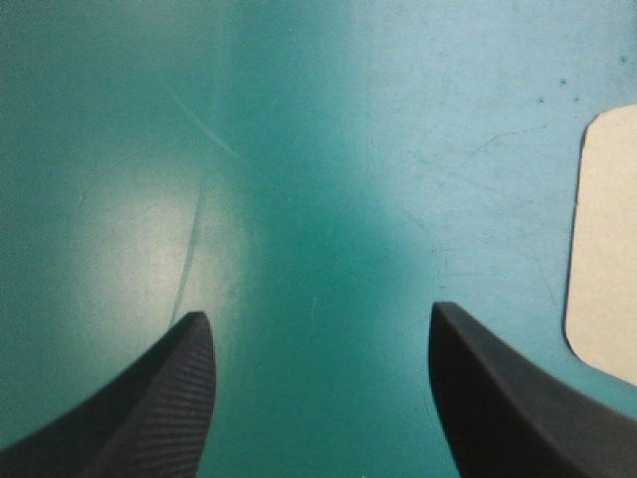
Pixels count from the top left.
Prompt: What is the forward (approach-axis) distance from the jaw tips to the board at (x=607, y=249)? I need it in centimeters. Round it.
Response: 12 centimetres.

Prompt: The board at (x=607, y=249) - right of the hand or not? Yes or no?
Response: Yes.

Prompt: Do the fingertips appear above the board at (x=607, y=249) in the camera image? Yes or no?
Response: No.

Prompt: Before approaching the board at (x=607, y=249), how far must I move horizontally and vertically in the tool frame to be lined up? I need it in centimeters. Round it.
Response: 14 centimetres right, 3 centimetres down.

